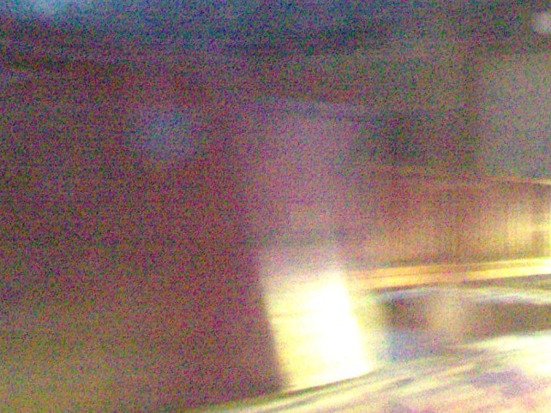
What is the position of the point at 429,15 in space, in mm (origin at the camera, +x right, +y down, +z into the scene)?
(3737, -4503, 21040)

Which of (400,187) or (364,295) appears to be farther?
(400,187)

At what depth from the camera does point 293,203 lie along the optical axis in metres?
5.17

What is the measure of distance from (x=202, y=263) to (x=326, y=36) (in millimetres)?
19072

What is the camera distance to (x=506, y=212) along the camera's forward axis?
42.9 ft

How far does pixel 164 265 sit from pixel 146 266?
0.46 feet

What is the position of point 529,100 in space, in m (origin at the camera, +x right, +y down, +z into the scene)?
(5.75, -2.34, 19.90)

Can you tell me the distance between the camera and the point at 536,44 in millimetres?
19328

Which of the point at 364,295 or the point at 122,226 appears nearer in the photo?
the point at 122,226

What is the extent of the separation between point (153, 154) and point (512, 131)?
1692cm

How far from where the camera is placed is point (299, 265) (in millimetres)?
5136

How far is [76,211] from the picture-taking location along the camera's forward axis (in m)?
4.14

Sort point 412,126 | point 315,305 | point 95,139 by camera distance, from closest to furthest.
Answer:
point 95,139 → point 315,305 → point 412,126

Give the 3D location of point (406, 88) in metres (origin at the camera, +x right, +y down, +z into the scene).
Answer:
(3.25, -2.86, 21.61)

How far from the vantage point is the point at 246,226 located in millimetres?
4927

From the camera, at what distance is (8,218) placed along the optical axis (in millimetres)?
3876

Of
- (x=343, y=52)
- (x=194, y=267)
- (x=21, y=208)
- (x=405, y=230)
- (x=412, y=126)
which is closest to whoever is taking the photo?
(x=21, y=208)

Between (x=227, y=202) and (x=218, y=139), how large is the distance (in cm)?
35

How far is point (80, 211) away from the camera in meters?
4.14

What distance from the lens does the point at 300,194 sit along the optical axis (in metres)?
5.26

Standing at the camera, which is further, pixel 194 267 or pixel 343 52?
pixel 343 52

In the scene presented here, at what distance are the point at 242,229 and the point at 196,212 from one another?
37 centimetres

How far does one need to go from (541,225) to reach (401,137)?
315 inches
